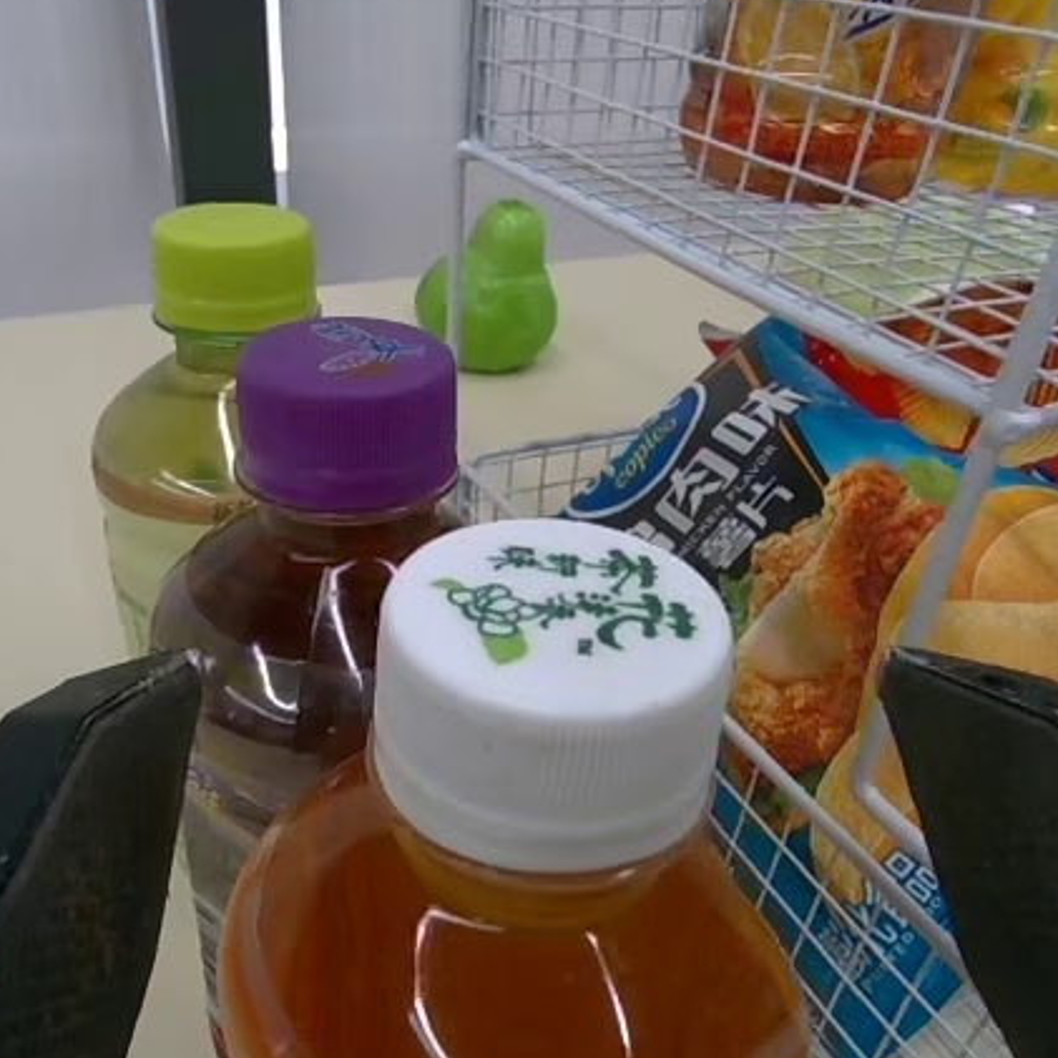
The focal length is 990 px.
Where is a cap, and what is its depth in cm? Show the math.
Position in the image: (554, 654)
Edges: (378, 685), (721, 707)
Size in the image = sqrt((721 - 378)^2 + (707 - 685)^2) = 344 px
True size: about 2.9 cm
Distance from the camera = focal length * true size / size in the image = 990 * 2.9 / 344 = 8.3 cm
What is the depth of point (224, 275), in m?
0.20
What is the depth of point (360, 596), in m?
0.14
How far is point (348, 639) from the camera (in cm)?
14.1
